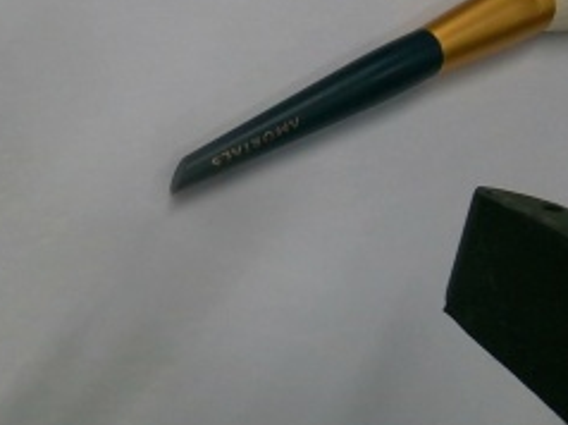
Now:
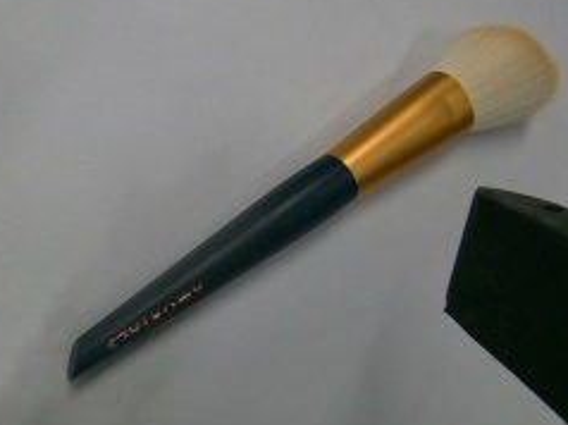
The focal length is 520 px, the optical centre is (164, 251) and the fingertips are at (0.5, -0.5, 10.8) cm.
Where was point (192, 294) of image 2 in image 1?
[288, 127]
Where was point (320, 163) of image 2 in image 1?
[413, 35]
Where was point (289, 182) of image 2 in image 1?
[383, 49]
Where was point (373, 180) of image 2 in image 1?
[457, 56]
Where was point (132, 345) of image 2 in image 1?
[233, 168]
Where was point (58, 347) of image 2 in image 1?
[161, 172]
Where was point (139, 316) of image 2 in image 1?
[240, 141]
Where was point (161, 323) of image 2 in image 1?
[261, 152]
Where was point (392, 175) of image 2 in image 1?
[473, 56]
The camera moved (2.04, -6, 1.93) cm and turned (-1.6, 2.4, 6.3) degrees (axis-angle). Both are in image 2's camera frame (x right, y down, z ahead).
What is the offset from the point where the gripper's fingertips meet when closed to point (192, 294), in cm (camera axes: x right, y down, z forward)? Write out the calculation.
In image 1: (288, 127)
Lens distortion: small
With the camera's turn undone = (288, 127) rotated by (1.6, -2.4, -6.3) degrees = (251, 101)
Shift in y = 101 − 294 = -193 px
Pixels from centre = 101 − 251 = -150 px
Depth = (focal length × move down − pixels from centre × move ahead) / shift = (520 × (-6) − (-150) × 1.93) / (-193) = (-3120 − (-289.5)) / (-193) = -2830.5 / (-193) = 14.7 cm
Right of the camera = (x − centre x) × depth / focal length = (192 − 164) × 14.7 / 520 = 0.8 cm
Down from the camera = (y − centre y) × depth / focal length = (294 − 251) × 14.7 / 520 = 1.2 cm
From the fingertips = (right, down, depth) − fingertips = (0.8, 1.2, 14.7) − (0.5, -0.5, 10.8) = (0.3, 1.7, 3.9) cm
Between the fingers? no
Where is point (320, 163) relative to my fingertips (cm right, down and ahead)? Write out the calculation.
In image 1: (413, 35)
Lens distortion: small
With the camera's turn undone = (413, 35) rotated by (1.6, -2.4, -6.3) degrees = (364, -3)
Shift in y = -3 − 163 = -166 px
Pixels from centre = -3 − 251 = -254 px
Depth = (focal length × move down − pixels from centre × move ahead) / shift = (520 × (-6) − (-254) × 1.93) / (-166) = (-3120 − (-490.22)) / (-166) = -2629.78 / (-166) = 15.8 cm
Right of the camera = (x − centre x) × depth / focal length = (320 − 164) × 15.8 / 520 = 4.7 cm
Down from the camera = (y − centre y) × depth / focal length = (163 − 251) × 15.8 / 520 = -2.7 cm
From the fingertips = (right, down, depth) − fingertips = (4.7, -2.7, 15.8) − (0.5, -0.5, 10.8) = (4.2, -2.2, 5.0) cm
Between the fingers? no
